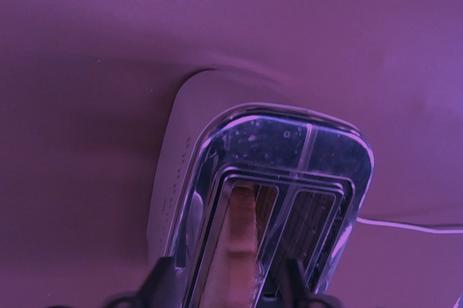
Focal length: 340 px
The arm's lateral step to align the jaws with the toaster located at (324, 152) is 6cm to the right.
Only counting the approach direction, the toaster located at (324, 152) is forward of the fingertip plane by 10cm.
